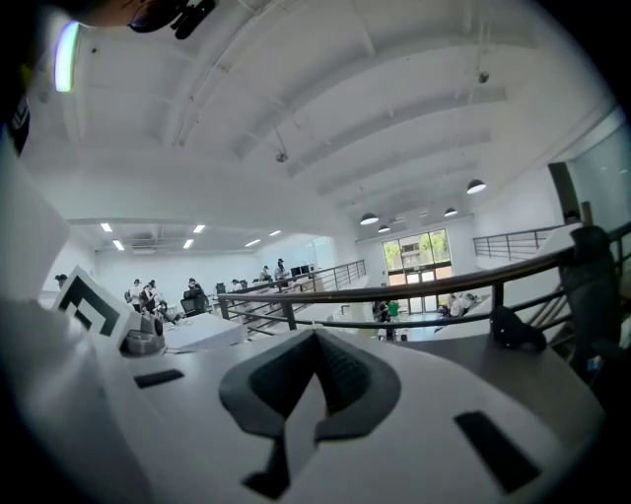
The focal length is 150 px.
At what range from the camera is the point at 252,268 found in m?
6.351

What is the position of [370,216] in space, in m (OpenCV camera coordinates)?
(1.515, -1.171, 4.090)

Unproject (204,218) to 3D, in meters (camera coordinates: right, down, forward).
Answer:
(-1.810, -0.621, 2.027)

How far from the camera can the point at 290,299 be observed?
1.173m

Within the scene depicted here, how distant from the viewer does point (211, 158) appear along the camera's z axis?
2138 millimetres

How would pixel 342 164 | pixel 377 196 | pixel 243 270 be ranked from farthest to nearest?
pixel 243 270 → pixel 377 196 → pixel 342 164

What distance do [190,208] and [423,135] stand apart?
507.9 cm

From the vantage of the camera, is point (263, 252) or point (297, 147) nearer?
point (297, 147)

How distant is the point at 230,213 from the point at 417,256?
698.1 cm

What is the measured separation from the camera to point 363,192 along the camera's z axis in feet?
16.374

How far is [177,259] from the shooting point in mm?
4559

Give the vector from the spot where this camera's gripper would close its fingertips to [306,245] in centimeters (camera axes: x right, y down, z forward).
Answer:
(-43.7, -48.2, 565.7)

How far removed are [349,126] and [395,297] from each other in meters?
3.461

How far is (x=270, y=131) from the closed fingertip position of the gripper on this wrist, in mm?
3187

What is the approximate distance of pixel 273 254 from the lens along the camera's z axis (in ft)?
20.328

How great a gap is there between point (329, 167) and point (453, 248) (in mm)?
6069

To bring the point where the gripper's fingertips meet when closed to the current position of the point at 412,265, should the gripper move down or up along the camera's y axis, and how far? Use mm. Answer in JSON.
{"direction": "down", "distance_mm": 330}

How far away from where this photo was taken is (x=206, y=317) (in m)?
1.689

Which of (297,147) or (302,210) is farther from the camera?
(302,210)

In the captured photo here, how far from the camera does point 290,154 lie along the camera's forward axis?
305.7 centimetres

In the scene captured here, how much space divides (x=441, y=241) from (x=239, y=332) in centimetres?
759.1

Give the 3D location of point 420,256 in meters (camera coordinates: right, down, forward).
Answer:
(4.541, -0.012, 5.851)

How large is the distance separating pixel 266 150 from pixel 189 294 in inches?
143.59

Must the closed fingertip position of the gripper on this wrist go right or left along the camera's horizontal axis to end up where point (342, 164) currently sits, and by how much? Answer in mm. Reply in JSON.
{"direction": "right", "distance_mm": 691}

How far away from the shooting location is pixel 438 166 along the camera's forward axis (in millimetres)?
3529

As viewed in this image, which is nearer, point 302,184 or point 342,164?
point 342,164

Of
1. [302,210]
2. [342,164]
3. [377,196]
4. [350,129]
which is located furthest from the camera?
[377,196]
